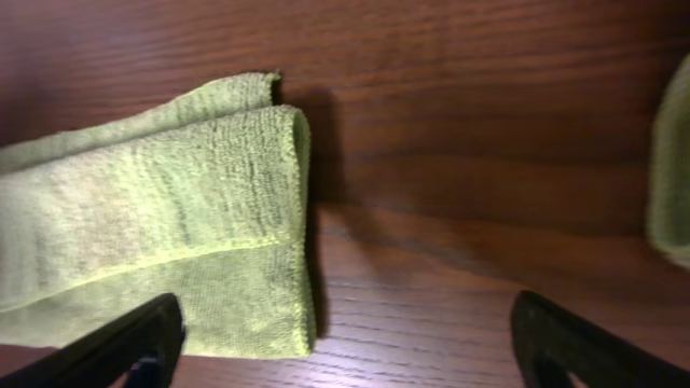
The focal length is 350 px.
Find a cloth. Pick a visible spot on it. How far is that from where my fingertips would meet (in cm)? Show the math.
Where the fingertips would meet: pixel (341, 320), depth ~ 9.5 cm
Cloth: pixel (670, 199), depth ~ 10.9 cm
Ahead = object depth - fingertip depth = 10.9 - 9.5 = 1.4 cm
Right of the fingertips ~ 10.3 cm
Down from the fingertips ~ -3.2 cm
Straight-line distance = sqrt(ahead**2 + right**2 + down**2) = sqrt(1.4**2 + 10.3**2 + (-3.2)**2) = 10.9 cm
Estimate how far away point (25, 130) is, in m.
0.23
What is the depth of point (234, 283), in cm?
16.2
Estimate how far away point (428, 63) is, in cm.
14.5
